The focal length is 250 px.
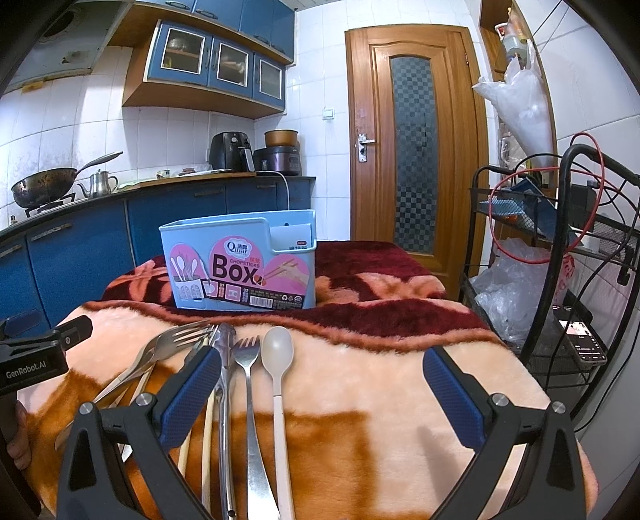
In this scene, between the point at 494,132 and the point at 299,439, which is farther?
the point at 494,132

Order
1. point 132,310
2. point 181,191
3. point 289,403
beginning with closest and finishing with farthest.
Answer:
1. point 289,403
2. point 132,310
3. point 181,191

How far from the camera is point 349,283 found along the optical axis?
0.34m

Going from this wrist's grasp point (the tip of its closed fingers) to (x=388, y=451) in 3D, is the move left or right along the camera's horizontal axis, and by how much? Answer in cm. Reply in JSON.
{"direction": "right", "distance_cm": 3.7}

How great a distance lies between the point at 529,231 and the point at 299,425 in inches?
16.13

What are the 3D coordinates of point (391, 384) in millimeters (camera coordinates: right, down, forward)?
(52, 78, 163)

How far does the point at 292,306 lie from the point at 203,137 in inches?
60.03

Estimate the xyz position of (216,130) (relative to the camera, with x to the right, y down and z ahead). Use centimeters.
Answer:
(-69.9, -99.1, 132.4)

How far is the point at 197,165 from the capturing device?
1278 millimetres

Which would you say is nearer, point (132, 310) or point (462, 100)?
point (132, 310)

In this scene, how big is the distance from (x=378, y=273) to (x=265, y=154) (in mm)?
1362

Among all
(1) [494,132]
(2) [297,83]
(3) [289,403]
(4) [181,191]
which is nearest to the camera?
(3) [289,403]

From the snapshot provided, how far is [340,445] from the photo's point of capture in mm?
117

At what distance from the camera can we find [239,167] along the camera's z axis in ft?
3.96

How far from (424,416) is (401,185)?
4.589 ft

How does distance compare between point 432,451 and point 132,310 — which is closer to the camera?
point 432,451

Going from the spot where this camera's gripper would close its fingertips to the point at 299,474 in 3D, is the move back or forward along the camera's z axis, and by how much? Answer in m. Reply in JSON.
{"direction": "back", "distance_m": 0.031}

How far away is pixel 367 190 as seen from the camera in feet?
4.54

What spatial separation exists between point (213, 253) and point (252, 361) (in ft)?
0.43

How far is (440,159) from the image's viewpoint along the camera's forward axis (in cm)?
117.2

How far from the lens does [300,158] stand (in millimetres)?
1580

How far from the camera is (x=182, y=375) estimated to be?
0.08m

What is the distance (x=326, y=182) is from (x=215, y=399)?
160.5 cm

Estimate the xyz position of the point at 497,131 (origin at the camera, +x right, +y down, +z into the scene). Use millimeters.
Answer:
(971, -805, 904)

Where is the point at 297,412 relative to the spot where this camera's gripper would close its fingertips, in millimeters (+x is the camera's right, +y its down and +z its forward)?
(-17, 51, 13)

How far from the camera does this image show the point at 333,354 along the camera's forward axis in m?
0.20

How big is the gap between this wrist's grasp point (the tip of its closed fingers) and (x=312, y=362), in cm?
6.9
